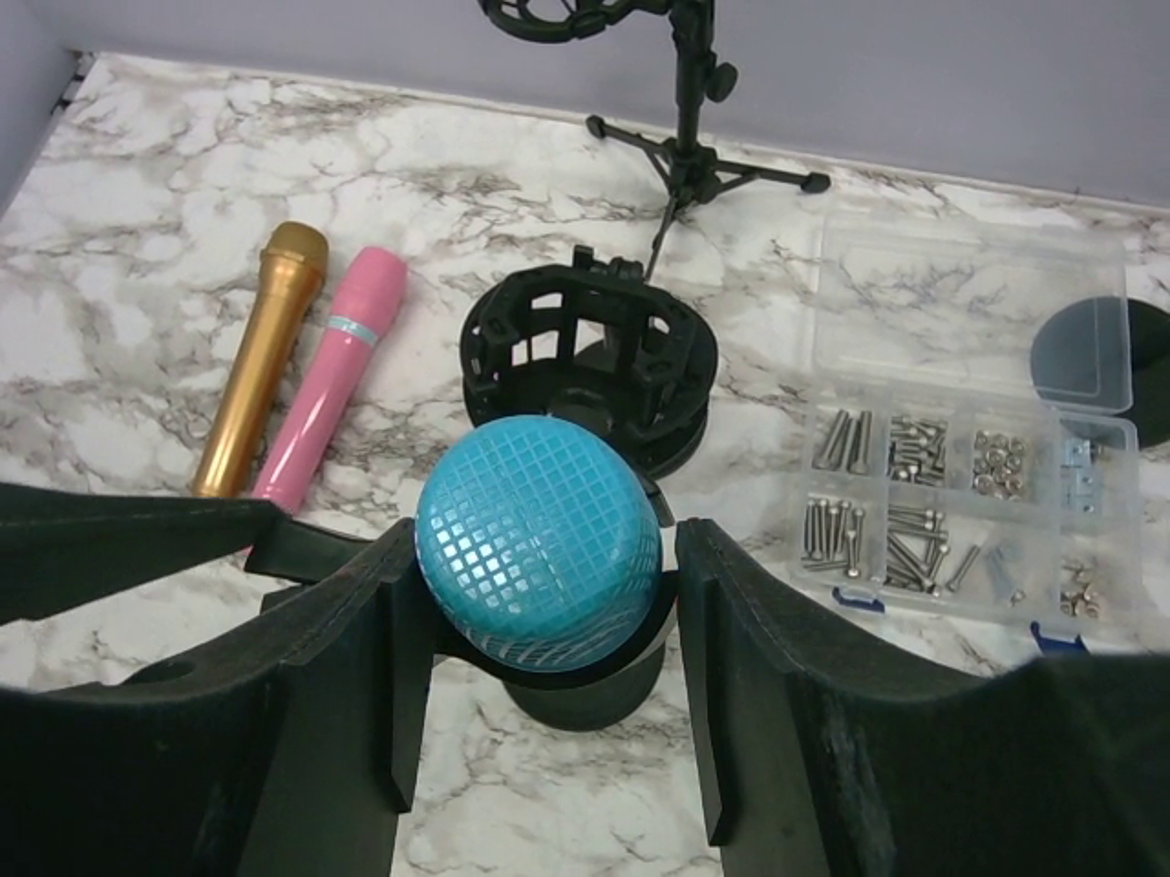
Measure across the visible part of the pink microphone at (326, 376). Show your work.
True size ≈ 3.3 cm
Endpoints: (310, 368), (354, 390)
Size in the image = √((354 - 310)² + (390 - 368)²) = 49 px
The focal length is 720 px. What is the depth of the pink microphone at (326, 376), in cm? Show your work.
Distance = focal length · true size / size in the image = 720 · 3.3 / 49 = 48.5 cm
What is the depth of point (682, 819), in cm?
42.8
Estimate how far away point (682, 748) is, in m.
0.44
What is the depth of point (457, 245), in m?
0.57
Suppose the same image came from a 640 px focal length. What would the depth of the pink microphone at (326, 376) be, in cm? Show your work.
Distance = focal length · true size / size in the image = 640 · 3.3 / 49 = 43.1 cm
